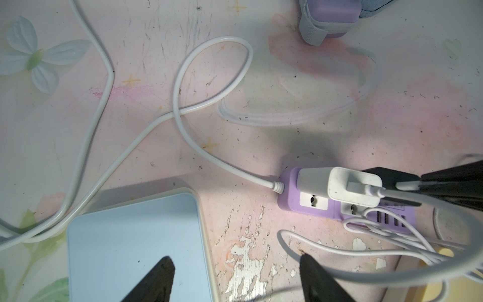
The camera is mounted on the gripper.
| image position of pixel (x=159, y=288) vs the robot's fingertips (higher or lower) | lower |
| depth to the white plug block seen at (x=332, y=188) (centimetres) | 13.5 |
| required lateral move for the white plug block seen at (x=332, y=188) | right |
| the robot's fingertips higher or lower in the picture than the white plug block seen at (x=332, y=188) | lower |
